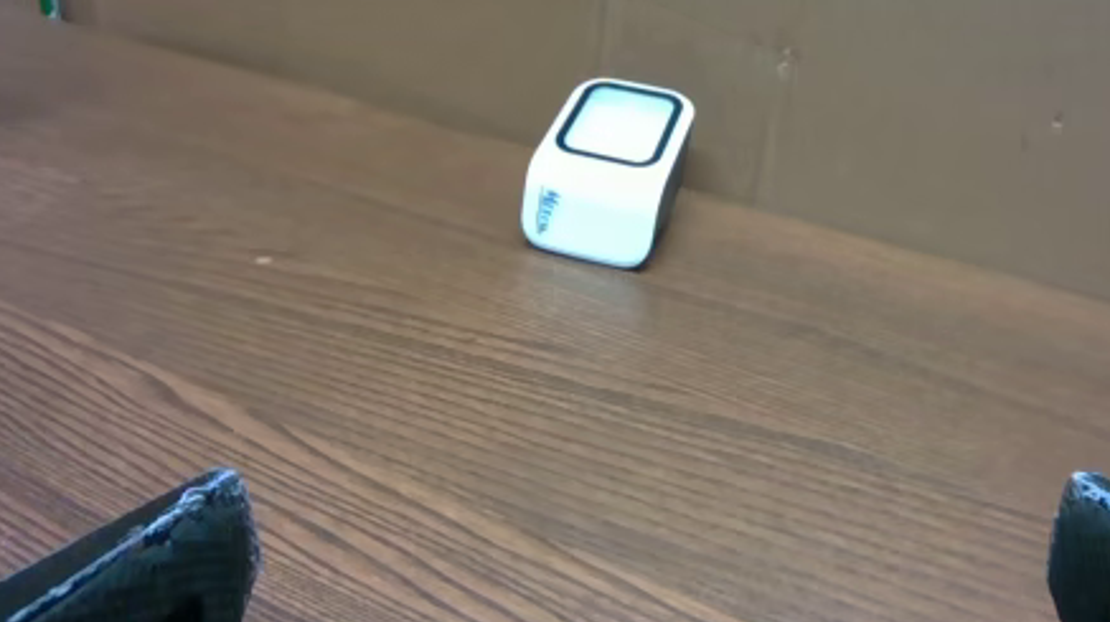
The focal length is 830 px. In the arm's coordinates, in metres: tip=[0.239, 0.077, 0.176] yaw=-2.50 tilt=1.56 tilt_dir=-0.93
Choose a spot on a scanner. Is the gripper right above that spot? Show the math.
Scanner: pixel (608, 176)
Where the gripper would land: below the picture
Gap right in the picture ≈ -0.011 m
Gap up in the picture ≈ 0.411 m
Picture right, in the arm's axes = (cos(yaw), sin(yaw)) = (cos(-2.50), sin(-2.50)) = (-0.801, -0.598)
Picture up, in the arm's axes = (-sin(yaw), cos(yaw)) = (0.598, -0.801)
Move = gap right · picture right + gap up · picture up = -0.011 · (-0.801, -0.598) + 0.411 · (0.598, -0.801) = (0.255, -0.323) m
Target = tip + move = (0.239, 0.077) + (0.255, -0.323) = (0.494, -0.246) m
Distance to move = √(0.255² + (-0.323)²) = 0.412 m
Lined up (within 0.02 m)? 0.412 ≥ 0.02, so no
